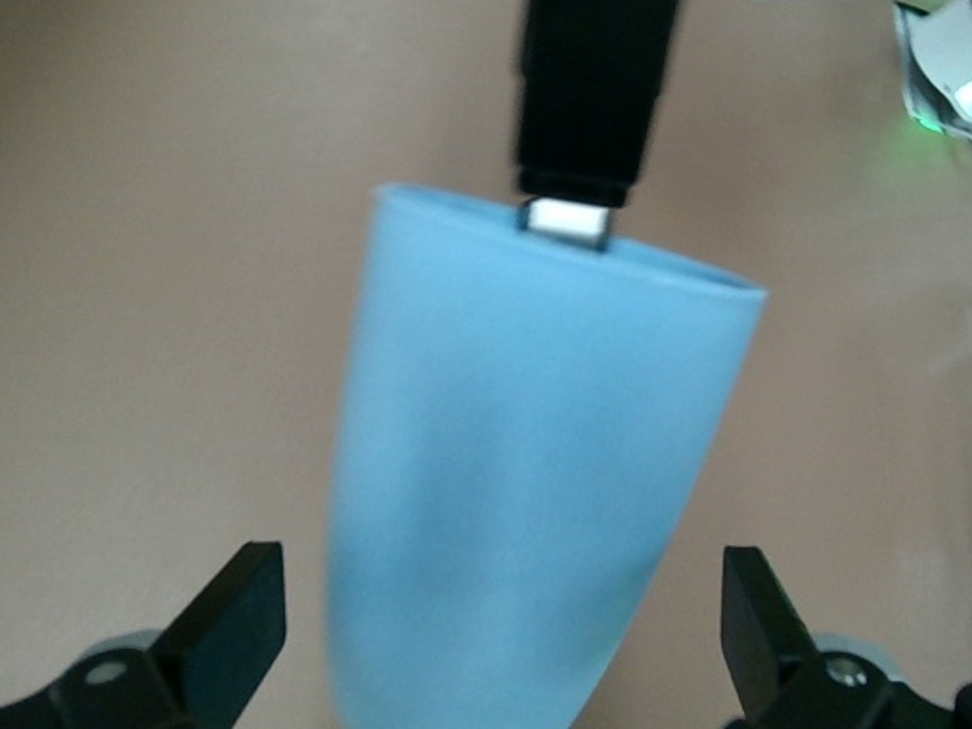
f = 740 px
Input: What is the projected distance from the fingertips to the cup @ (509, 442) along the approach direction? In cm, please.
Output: To be level with the cup @ (509, 442), the gripper must still advance 2.0 cm.
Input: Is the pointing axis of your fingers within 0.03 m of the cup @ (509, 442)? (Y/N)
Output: Y
